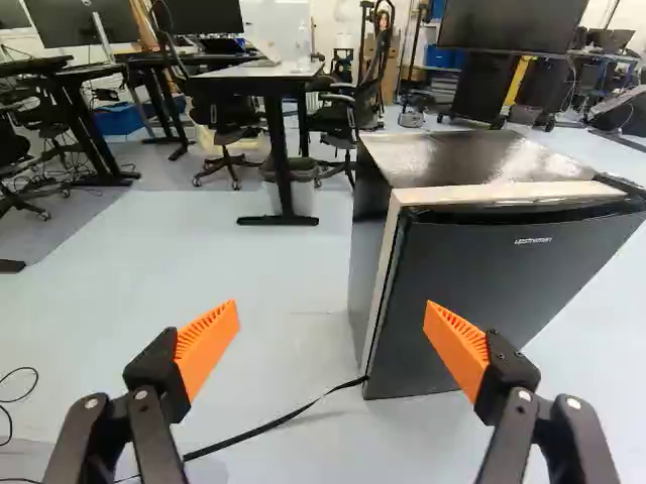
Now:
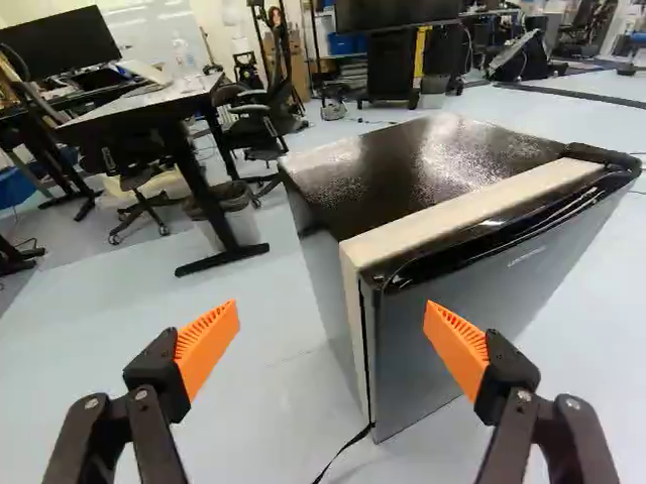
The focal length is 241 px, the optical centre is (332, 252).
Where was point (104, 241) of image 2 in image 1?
[188, 181]
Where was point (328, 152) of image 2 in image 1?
[401, 138]
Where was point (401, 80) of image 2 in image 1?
[489, 103]
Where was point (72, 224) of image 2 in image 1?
[165, 162]
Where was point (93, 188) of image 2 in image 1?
[188, 137]
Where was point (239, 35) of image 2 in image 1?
[345, 32]
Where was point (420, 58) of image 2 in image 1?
[515, 87]
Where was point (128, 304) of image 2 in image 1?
[195, 234]
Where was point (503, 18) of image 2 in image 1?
[619, 65]
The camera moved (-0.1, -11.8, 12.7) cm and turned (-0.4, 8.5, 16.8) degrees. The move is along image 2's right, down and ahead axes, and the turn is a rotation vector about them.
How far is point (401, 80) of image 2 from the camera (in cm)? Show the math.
Match in image 1: (489, 103)
Lens distortion: small
Corrected for the turn = (489, 103) rotated by (0.4, -8.5, -16.8) degrees = (398, 79)
Shift in x = 398 - 401 = -3 px, too small to triangulate
Estimated depth: about 353.0 cm
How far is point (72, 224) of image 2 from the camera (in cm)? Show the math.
Match in image 1: (165, 162)
Lens distortion: too large to triangulate
Estimated depth: about 214.8 cm
